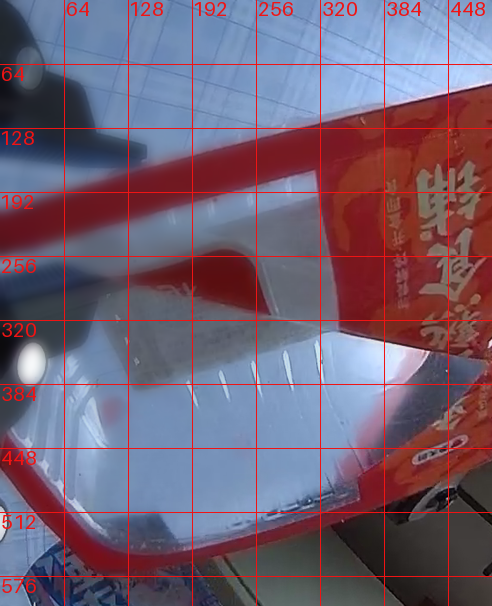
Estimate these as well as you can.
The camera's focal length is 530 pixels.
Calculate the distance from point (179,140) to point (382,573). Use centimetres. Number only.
199.4
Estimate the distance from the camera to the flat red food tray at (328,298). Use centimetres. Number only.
11.0
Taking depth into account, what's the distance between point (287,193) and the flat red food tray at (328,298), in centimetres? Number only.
2.7
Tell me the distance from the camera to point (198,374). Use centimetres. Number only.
12.1
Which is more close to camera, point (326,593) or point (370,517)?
point (326,593)
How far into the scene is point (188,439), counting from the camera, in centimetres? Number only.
13.3
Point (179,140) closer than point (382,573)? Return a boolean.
true
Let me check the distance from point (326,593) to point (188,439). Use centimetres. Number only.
175.9
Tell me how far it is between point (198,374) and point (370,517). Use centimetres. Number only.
195.9
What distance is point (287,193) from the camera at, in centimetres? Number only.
9.4
